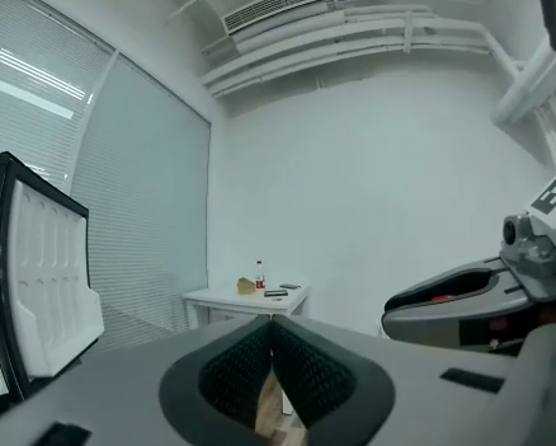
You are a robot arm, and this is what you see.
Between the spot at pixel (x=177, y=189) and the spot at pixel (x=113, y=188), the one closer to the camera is the spot at pixel (x=113, y=188).
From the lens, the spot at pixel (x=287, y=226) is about 1.58 meters away.
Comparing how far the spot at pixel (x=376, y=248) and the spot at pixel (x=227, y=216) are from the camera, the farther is the spot at pixel (x=227, y=216).
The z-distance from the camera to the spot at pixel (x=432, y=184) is 1.26 meters.
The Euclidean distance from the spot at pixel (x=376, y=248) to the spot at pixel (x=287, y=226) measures 0.72 meters.
